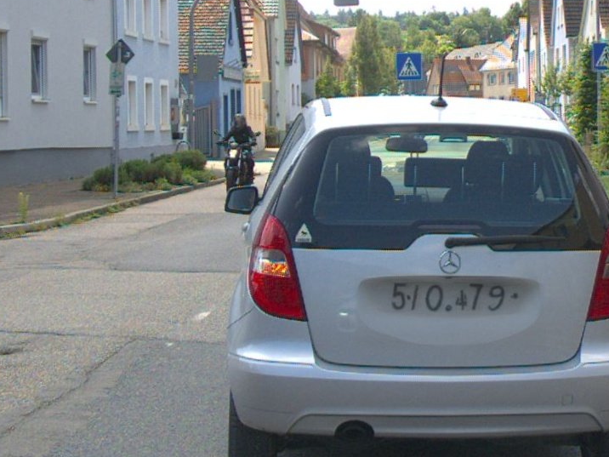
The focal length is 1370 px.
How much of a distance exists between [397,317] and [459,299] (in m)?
0.25

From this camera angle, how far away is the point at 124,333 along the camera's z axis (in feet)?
33.1

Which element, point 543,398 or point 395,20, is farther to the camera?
point 395,20

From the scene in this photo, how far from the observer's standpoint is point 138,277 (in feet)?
44.2

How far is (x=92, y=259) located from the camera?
15.5 meters

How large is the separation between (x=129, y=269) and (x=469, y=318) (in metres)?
9.38

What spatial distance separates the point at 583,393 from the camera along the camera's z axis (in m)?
5.31

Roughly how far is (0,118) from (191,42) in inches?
630

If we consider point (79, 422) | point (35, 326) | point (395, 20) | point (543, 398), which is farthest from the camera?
point (395, 20)

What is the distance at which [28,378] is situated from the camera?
27.2 feet

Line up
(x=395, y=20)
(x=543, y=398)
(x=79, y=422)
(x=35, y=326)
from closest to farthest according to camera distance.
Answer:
(x=543, y=398) < (x=79, y=422) < (x=35, y=326) < (x=395, y=20)

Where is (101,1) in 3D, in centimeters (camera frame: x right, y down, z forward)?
(-506, -544, 3487)

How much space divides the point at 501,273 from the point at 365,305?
0.54m

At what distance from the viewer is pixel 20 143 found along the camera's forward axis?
29492 millimetres

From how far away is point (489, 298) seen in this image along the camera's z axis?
210 inches

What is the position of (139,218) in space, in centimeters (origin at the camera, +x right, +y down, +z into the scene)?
(-257, -17, 2208)

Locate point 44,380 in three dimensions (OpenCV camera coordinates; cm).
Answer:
(-149, 83, 826)

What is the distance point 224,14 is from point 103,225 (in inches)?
1274

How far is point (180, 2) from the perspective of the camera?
171 ft

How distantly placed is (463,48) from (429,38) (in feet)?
3.29

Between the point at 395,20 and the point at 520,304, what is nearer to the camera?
the point at 520,304

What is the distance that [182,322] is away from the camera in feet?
34.4
